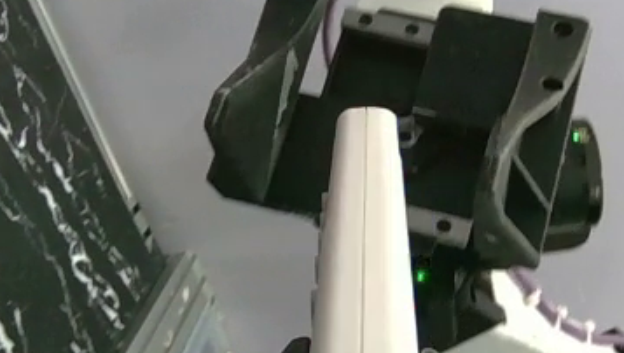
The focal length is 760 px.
1. From this vantage point, how far off is the point at (299,60)?
A: 6 centimetres
B: 29 centimetres
C: 13 centimetres
D: 3 centimetres
B
2. At what distance from the camera does the point at (582,133) appear?
A: 22 centimetres
B: 14 centimetres
C: 36 centimetres
D: 58 centimetres
C
3. Report the point-to-point distance between the point at (299,60) and the point at (582,133).
A: 33 centimetres
B: 72 centimetres
C: 15 centimetres
C
